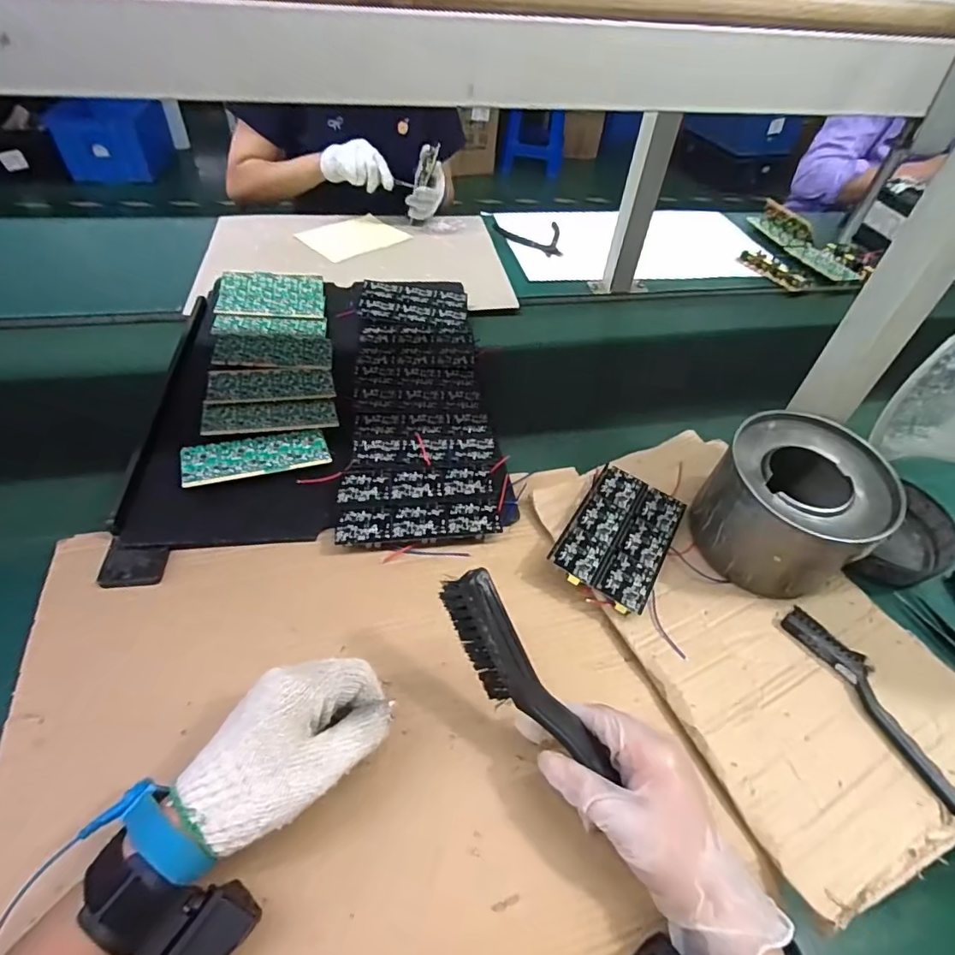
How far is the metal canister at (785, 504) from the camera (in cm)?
49.8
